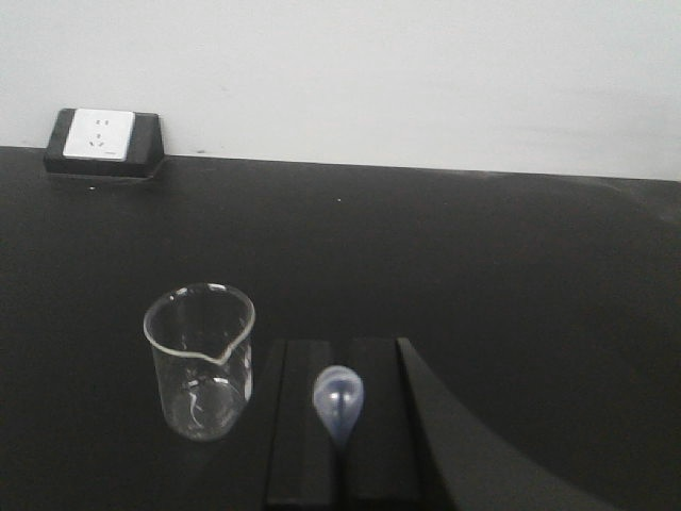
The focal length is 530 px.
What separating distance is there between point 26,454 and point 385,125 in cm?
62.5

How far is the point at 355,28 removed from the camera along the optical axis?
0.744 meters

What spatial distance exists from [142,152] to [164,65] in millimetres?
131

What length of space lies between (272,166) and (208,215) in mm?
177

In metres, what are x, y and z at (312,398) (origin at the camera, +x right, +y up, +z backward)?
(-0.005, -0.030, -0.096)

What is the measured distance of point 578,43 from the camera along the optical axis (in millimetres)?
755

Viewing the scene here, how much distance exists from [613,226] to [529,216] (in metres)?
0.112

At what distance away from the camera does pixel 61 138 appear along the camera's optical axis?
0.759m

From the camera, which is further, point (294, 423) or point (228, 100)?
point (228, 100)

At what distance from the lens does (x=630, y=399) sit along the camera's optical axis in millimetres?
456

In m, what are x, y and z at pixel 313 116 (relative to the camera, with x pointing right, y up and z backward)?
(-0.041, 0.187, -0.810)

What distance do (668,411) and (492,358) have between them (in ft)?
0.485

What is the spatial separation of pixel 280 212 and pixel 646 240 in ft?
1.593

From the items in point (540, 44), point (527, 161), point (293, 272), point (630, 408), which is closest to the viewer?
point (630, 408)

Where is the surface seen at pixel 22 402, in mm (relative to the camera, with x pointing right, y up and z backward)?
(-248, -129, -413)

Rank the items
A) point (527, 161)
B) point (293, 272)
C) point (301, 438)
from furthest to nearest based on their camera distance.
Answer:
point (527, 161) → point (293, 272) → point (301, 438)

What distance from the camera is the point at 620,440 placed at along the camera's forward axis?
1.374ft

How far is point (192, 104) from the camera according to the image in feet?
2.618

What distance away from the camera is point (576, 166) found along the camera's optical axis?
85.8 centimetres

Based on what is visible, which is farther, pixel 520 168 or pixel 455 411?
pixel 520 168

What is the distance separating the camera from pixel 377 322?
522mm

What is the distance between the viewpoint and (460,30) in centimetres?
74.6
